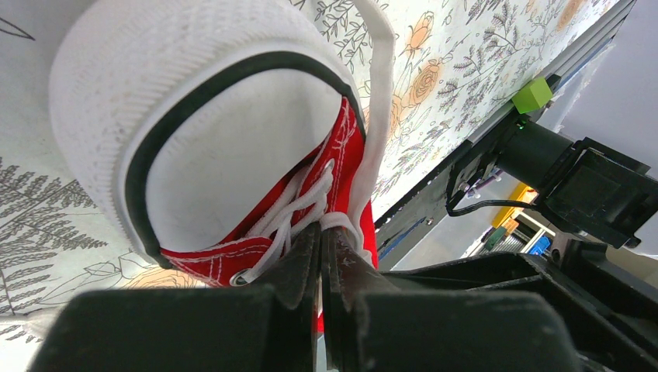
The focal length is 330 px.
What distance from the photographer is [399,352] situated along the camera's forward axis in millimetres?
29

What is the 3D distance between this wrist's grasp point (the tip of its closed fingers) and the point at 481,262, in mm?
77

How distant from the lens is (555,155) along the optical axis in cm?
34.2

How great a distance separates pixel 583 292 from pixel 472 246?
2.409 ft

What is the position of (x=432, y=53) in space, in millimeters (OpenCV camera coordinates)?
(59, -79, 193)

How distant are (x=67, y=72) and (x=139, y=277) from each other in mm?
105

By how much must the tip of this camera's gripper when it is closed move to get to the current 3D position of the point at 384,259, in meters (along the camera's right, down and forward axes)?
(0.060, 0.057, 0.211)

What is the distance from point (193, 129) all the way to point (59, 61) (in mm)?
28

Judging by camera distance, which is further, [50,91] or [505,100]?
[505,100]

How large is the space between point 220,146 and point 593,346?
12.6 centimetres

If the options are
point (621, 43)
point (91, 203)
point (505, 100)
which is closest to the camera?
point (91, 203)

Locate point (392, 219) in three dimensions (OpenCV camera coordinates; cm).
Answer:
(5.7, 2.8, 31.1)

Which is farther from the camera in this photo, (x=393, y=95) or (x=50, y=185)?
(x=393, y=95)

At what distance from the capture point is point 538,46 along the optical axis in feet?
1.02

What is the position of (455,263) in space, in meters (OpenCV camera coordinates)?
(0.061, 0.036, 0.161)

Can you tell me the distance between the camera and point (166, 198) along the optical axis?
2.80 inches

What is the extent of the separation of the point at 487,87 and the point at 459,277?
0.19 meters

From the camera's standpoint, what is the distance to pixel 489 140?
13.89 inches

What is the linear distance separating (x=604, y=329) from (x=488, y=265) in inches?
2.28

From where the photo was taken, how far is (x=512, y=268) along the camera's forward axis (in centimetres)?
15.7

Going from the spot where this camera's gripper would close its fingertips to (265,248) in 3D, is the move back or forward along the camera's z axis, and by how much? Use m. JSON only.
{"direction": "back", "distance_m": 0.040}

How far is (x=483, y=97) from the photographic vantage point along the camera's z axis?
290mm

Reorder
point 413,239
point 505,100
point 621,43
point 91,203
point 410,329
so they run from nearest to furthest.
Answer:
point 410,329 → point 91,203 → point 505,100 → point 413,239 → point 621,43

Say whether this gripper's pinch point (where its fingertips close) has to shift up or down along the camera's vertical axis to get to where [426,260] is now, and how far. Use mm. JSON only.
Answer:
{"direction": "down", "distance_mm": 95}

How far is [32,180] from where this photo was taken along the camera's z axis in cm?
9.2

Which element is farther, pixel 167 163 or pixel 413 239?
pixel 413 239

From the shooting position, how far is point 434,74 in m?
0.21
